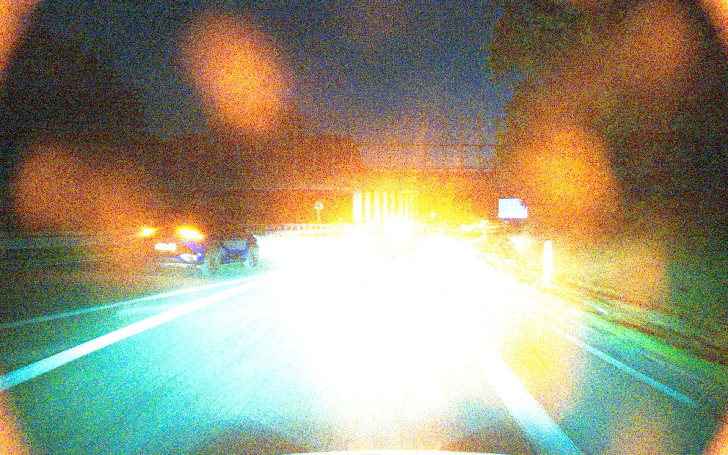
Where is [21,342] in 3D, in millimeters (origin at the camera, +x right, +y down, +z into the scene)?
(-4261, 1379, 7480)

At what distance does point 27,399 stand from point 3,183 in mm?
43500

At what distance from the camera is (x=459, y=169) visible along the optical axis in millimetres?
66876

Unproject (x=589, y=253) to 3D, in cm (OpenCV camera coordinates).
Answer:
(900, 114, 2516)

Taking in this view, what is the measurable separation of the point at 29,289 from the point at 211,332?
6.52 metres

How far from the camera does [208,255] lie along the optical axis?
1625 centimetres

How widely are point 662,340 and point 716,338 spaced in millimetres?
1808

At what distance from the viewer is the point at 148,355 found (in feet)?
22.7

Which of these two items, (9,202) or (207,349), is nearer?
(207,349)

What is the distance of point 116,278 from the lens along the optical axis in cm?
1539

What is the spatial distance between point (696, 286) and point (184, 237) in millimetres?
12233

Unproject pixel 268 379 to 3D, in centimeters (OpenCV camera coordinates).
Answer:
(-104, 152, 628)

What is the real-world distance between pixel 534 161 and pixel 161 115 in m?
50.2

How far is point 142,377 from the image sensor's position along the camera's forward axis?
5976 millimetres

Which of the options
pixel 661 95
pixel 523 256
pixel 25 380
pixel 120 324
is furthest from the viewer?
pixel 523 256

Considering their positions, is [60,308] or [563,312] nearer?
[60,308]

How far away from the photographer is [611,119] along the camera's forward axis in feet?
59.0

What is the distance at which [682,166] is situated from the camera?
16472mm

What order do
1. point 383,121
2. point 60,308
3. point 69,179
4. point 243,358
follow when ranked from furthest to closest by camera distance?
point 383,121
point 69,179
point 60,308
point 243,358

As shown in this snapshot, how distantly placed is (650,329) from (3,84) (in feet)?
143

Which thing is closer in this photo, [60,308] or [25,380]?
[25,380]

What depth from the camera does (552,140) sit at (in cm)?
2105

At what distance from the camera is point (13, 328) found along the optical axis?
8.33 m
